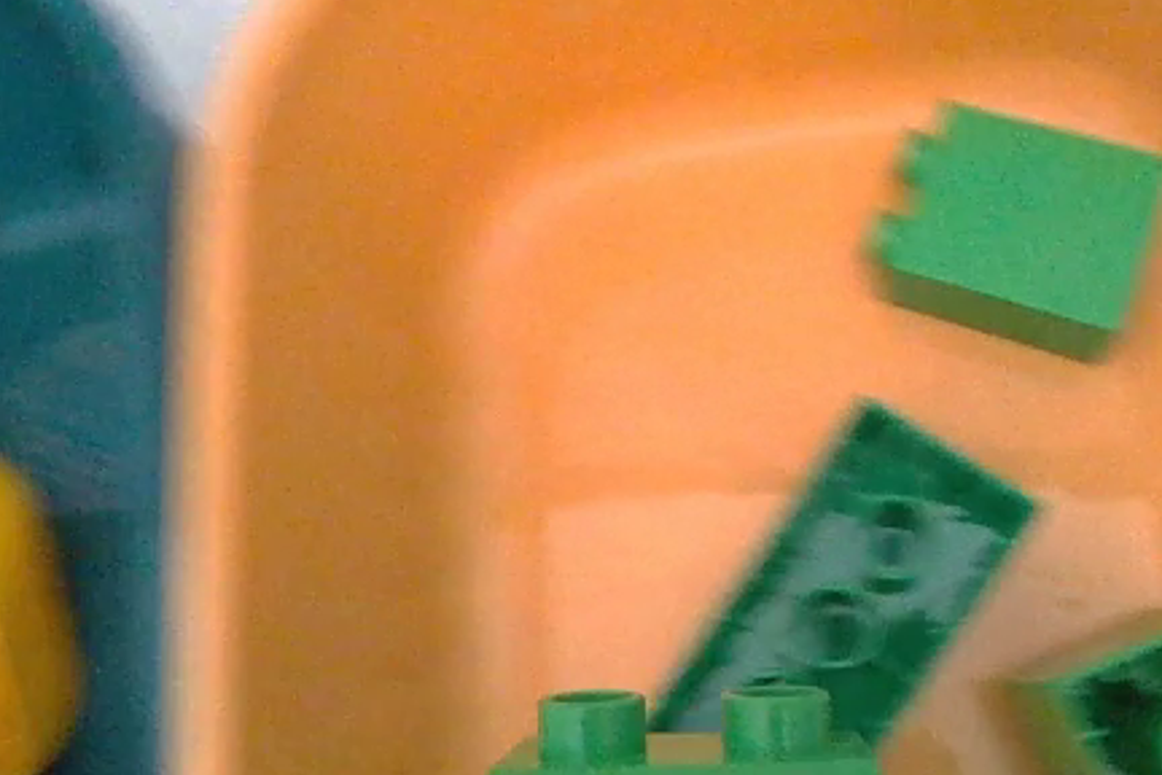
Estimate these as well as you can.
Input: Planning a pinch grasp on the green lego near (1020,240): how wide is it (inches)?
Output: 1.5 in
Input: Please tell me whether the orange-yellow container near (536,318) or the green lego near (1020,240) is farther from the camera.
Output: The farther one is the orange-yellow container.
Input: How far is the orange-yellow container near (536,318) located from the green lego near (1020,240) (inches)?
Output: Estimated: 3.6 in.
